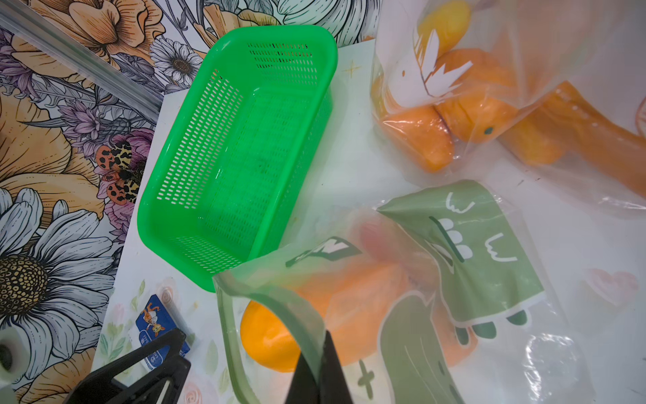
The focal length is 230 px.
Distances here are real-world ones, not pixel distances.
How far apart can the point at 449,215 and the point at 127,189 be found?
0.70 meters

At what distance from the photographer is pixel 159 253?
0.33 metres

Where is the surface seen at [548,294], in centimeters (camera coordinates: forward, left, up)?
(23.1, -23.8, -7.9)

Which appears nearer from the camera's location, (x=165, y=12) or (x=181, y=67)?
(x=165, y=12)

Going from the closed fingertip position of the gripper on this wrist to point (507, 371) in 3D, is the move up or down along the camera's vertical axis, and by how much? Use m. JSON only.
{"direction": "down", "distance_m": 0.098}

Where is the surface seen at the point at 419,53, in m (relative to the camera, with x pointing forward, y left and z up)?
(0.164, -0.075, 0.107)

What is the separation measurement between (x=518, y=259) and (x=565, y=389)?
0.11 meters

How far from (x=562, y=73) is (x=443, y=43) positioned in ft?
0.33

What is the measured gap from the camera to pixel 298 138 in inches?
11.80

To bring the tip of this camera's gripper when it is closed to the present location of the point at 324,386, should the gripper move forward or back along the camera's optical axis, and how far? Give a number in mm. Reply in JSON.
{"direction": "back", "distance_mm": 30}

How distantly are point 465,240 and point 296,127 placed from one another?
0.30 m

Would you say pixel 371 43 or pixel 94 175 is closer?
pixel 371 43

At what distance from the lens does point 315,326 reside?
87 millimetres

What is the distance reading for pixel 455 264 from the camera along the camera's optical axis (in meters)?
0.23

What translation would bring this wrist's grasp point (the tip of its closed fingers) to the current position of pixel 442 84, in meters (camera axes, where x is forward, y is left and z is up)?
(0.075, -0.094, 0.139)

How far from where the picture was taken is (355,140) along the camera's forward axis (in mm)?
361

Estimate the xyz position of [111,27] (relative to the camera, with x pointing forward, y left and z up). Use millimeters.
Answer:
(423, 385, 322)

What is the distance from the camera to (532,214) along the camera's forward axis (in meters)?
0.26

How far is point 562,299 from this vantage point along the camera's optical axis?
0.23 meters

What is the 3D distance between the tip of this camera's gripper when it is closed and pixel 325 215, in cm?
26.0

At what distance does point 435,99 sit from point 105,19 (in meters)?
0.58

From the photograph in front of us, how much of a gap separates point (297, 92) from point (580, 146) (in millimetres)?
377

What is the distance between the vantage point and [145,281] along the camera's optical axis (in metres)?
0.46

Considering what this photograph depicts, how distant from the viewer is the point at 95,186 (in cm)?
50.9

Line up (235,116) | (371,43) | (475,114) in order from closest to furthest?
(475,114) < (371,43) < (235,116)

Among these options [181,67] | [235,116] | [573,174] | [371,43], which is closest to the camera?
[573,174]

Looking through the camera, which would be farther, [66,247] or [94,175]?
[94,175]
